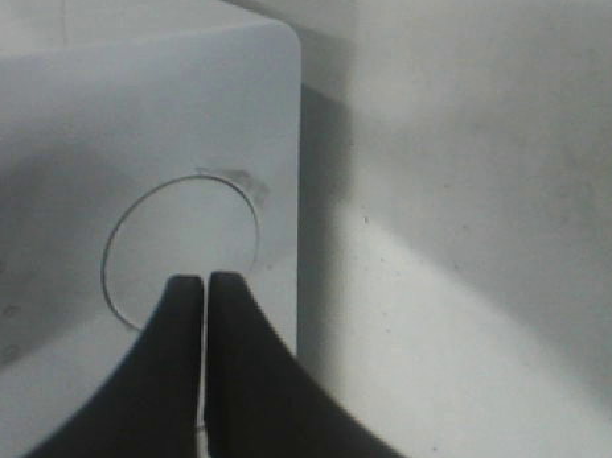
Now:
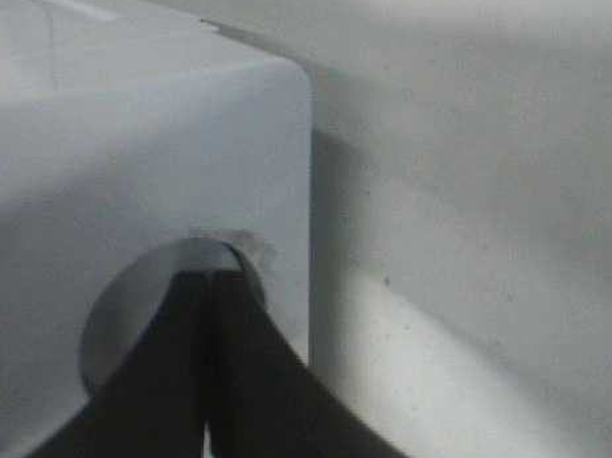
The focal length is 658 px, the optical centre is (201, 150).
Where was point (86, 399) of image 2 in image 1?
[106, 310]
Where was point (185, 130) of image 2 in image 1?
[192, 80]
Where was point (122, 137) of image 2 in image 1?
[138, 86]
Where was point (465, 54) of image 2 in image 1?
[433, 18]
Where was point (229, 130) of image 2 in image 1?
[229, 82]
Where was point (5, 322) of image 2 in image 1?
[40, 239]
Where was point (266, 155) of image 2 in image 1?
[261, 104]
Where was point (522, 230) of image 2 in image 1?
[476, 167]
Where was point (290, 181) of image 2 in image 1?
[282, 128]
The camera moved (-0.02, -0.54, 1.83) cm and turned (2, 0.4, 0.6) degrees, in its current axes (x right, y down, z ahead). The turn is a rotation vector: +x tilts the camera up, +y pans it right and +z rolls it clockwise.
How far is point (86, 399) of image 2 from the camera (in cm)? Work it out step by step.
Match in image 1: (106, 310)
Lens distortion: small
Corrected for the turn = (106, 310) rotated by (-2, -0.4, -0.6) degrees = (102, 336)
Parallax in y = 336 − 399 = -63 px
Pixels from centre = 336 − 150 = 186 px
Depth = (focal length × move down − pixels from centre × move ahead) / parallax = (658 × (-0.54) − 186 × 1.83) / (-63) = (-355.32 − 340.38) / (-63) = -695.7 / (-63) = 11.0 cm
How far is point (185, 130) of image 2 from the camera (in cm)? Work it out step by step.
Match in image 1: (192, 80)
Lens distortion: small
Corrected for the turn = (192, 80) rotated by (-2, -0.4, -0.6) degrees = (187, 103)
Parallax in y = 103 − 130 = -27 px
Pixels from centre = 103 − 150 = -47 px
Depth = (focal length × move down − pixels from centre × move ahead) / parallax = (658 × (-0.54) − (-47) × 1.83) / (-27) = (-355.32 − (-86.01)) / (-27) = -269.31 / (-27) = 10.0 cm
